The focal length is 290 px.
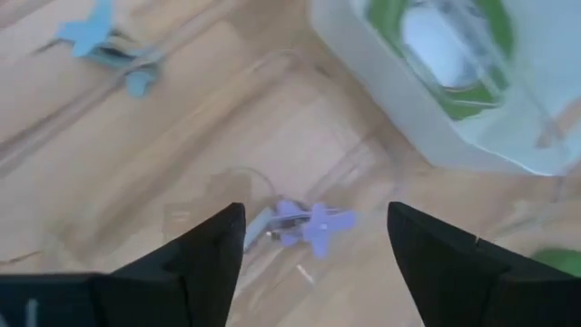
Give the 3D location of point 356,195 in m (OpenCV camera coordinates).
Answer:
(0.049, 0.022, 0.227)

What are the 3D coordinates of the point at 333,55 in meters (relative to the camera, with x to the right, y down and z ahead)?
(0.032, -0.087, 0.231)

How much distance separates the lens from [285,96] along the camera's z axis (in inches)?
8.67

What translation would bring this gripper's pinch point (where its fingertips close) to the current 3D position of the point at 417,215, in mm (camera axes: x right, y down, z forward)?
(29, -3, -17)

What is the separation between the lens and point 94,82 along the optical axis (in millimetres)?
193

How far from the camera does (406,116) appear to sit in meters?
0.219

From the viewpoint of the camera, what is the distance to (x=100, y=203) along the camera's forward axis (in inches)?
7.44

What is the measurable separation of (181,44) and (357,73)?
0.431 feet

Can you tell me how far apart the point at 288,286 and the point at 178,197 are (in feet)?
0.327

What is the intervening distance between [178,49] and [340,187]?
0.507ft

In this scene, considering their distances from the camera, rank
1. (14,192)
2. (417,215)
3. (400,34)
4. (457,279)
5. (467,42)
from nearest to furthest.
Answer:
(457,279) → (417,215) → (14,192) → (400,34) → (467,42)

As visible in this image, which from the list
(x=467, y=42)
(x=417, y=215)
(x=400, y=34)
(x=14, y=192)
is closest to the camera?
(x=417, y=215)

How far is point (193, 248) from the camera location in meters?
0.070

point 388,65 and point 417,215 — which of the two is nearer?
point 417,215

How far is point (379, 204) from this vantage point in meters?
0.231

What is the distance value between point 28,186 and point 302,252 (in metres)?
0.182

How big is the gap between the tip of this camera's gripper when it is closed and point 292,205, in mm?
105

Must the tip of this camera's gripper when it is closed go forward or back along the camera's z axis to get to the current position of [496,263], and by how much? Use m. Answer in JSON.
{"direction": "back", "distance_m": 0.047}

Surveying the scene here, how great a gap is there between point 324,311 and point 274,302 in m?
0.038

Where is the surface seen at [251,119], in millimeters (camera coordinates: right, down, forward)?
(-30, -34, 213)

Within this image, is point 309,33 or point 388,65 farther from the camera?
point 309,33

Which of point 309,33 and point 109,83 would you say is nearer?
point 109,83

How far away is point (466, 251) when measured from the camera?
68 millimetres

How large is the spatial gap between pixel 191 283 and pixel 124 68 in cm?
18.8

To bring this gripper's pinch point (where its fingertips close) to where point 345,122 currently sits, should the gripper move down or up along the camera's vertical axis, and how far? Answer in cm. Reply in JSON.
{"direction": "up", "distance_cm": 5.4}

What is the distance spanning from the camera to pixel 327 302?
21.7 cm

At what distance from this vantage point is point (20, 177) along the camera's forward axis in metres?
0.180
